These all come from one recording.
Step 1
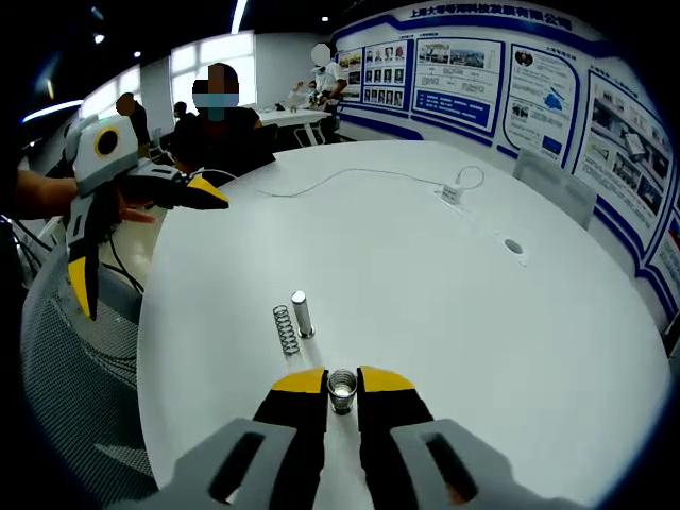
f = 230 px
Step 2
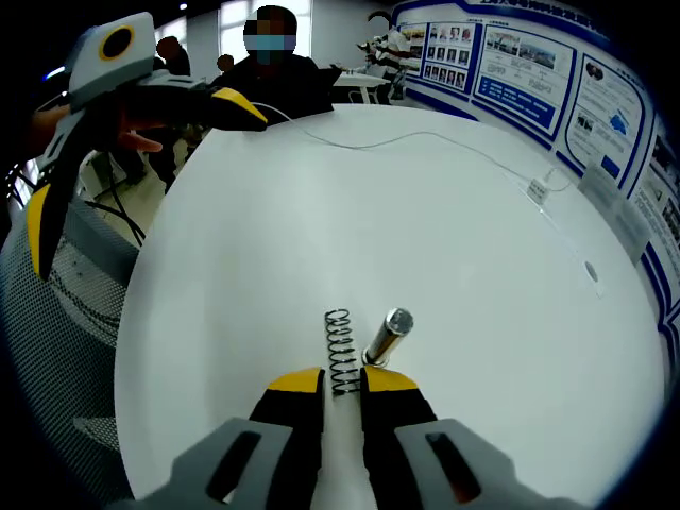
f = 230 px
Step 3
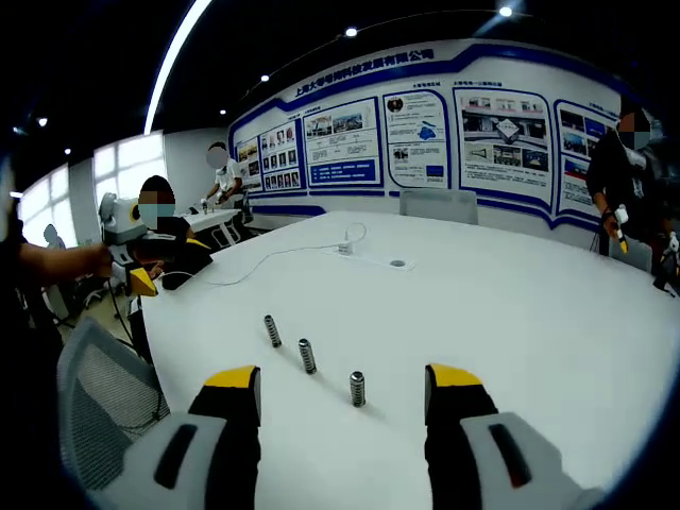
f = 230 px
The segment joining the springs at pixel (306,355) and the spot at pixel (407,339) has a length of sixteen centimetres.
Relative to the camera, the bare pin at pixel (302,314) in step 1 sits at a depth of eighteen centimetres.
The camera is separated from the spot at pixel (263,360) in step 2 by twelve centimetres.
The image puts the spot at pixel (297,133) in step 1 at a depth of two hundred five centimetres.
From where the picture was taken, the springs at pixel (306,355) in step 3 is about twenty-seven centimetres away.
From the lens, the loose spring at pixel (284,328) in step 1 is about twenty-one centimetres away.
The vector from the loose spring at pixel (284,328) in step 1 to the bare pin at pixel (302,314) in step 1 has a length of four centimetres.
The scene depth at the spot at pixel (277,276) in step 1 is twenty-seven centimetres.
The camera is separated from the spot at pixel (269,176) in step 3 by three hundred fifty-four centimetres.
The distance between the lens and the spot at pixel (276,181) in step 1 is forty-nine centimetres.
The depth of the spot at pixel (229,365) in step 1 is eighteen centimetres.
